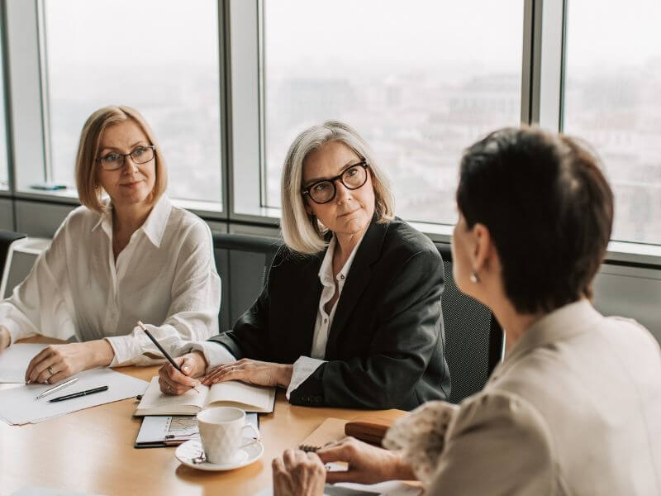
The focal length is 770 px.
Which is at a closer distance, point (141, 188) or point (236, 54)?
point (141, 188)

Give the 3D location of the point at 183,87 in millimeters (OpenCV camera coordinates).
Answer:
(-678, -743, 3557)

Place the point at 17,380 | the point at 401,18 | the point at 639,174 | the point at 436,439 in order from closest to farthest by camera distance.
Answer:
the point at 436,439
the point at 17,380
the point at 639,174
the point at 401,18

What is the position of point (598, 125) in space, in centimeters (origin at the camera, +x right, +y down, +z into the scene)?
(87, -40, 249)

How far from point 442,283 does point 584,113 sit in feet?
3.19

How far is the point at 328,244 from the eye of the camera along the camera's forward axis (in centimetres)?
211

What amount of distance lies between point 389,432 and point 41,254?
1.78 meters

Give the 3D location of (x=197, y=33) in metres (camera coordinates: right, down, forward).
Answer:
(-0.60, -0.97, 3.47)

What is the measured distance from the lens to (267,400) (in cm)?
173

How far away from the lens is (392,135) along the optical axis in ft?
9.79

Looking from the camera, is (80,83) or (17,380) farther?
(80,83)

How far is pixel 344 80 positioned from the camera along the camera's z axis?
3100mm

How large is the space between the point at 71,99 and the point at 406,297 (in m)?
2.81

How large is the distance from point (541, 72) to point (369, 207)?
0.86 meters

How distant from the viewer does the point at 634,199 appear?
2.47 metres

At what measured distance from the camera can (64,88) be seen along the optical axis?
4.04 metres

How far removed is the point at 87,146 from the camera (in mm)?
2482

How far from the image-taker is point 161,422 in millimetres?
1623

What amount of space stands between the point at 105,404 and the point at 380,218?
0.82 meters

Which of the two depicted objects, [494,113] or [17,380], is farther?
[494,113]

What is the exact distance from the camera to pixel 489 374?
1.98 m

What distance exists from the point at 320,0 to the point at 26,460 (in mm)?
2226

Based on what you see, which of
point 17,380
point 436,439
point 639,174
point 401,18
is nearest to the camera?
point 436,439
